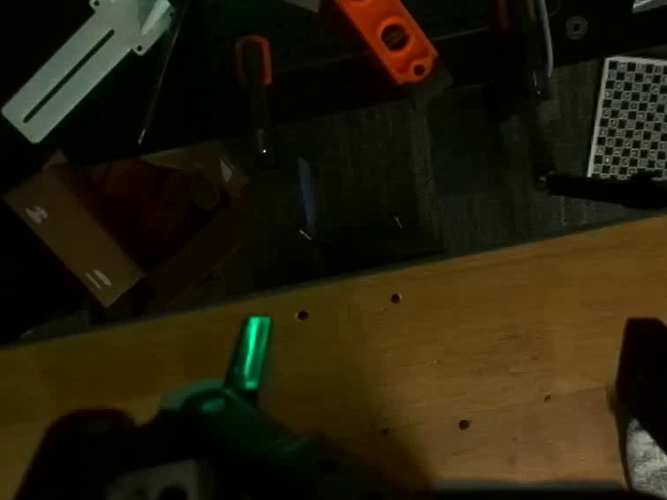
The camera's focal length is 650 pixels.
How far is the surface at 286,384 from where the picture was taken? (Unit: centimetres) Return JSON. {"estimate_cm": 57.1}
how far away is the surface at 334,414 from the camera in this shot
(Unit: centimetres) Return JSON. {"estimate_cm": 57.4}
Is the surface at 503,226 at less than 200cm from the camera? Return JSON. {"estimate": true}
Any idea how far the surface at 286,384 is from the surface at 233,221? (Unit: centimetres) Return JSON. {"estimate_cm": 76.6}
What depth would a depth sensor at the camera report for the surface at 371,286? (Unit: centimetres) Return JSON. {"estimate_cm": 55.7}
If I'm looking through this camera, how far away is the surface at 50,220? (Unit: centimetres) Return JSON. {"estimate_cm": 114.2}
